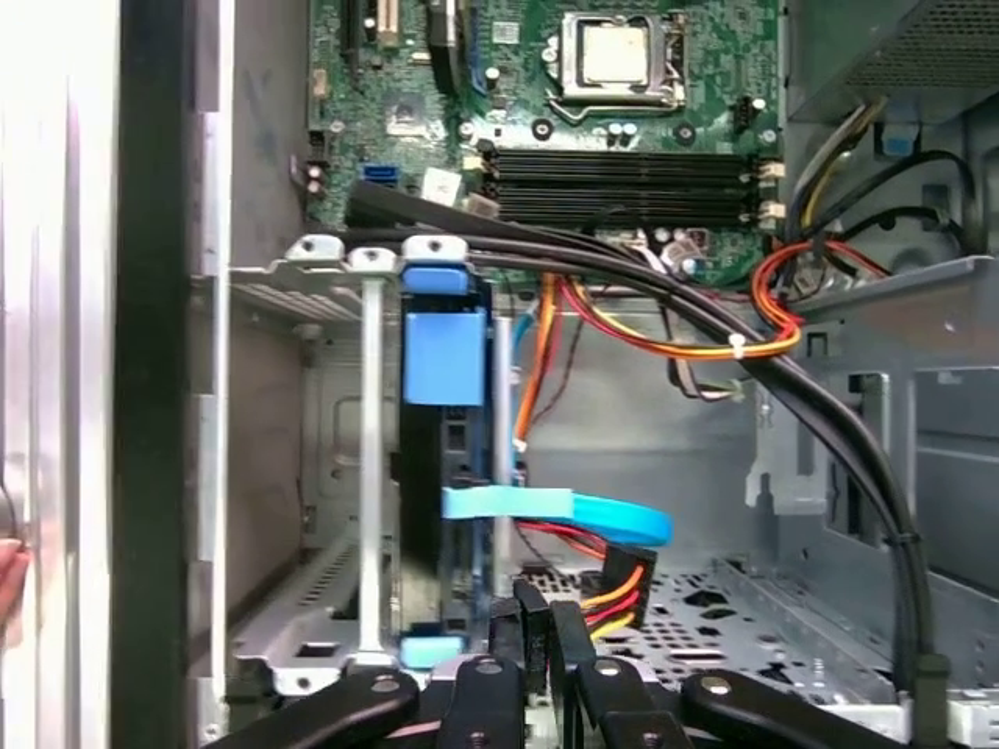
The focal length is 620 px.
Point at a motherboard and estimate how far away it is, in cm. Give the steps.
Pixel: (615, 117)
Edge pixels: (309, 143), (779, 143)
Span in pixels = 779 - 309 = 470 px
Actual span: about 24.4 cm
Distance from the camera = focal length * actual span / span in pixels = 620 * 24.4 / 470 = 32.2 cm
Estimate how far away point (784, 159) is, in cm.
33.3
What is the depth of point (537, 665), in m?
0.15
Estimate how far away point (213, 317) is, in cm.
16.6
